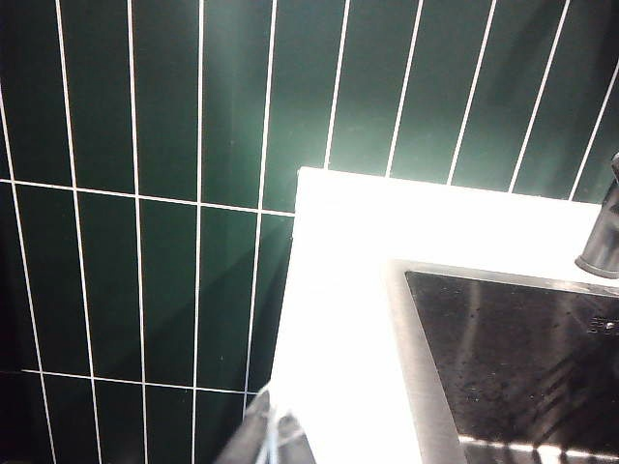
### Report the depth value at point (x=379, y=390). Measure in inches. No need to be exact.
About 11in.

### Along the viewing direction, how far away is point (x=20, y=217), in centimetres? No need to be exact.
About 58cm.

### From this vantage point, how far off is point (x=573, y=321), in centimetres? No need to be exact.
About 45cm.

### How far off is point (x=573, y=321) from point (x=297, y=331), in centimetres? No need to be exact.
About 30cm.

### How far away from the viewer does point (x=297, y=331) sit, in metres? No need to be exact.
About 0.32m.

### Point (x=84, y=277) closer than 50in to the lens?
Yes.

